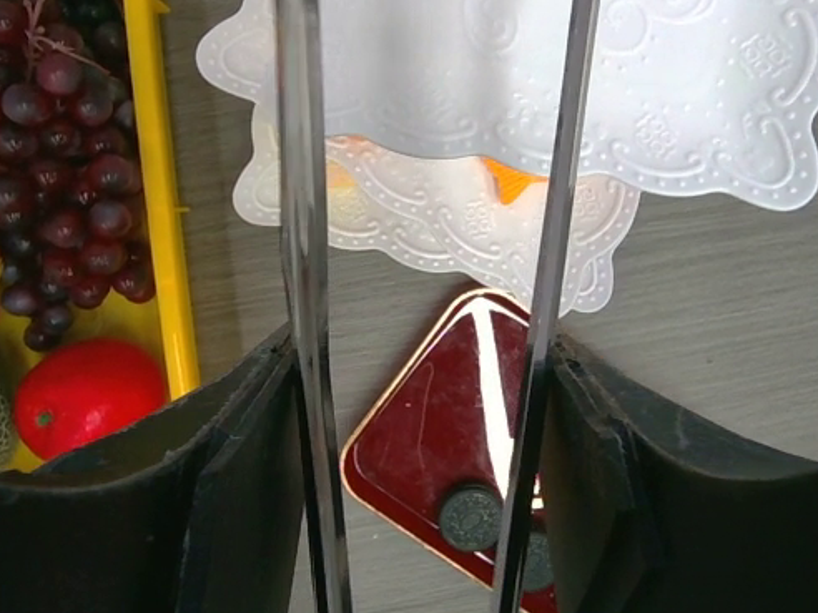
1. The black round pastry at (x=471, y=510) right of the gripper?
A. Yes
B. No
A
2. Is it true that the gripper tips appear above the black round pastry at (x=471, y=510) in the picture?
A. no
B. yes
B
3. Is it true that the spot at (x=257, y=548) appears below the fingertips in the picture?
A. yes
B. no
A
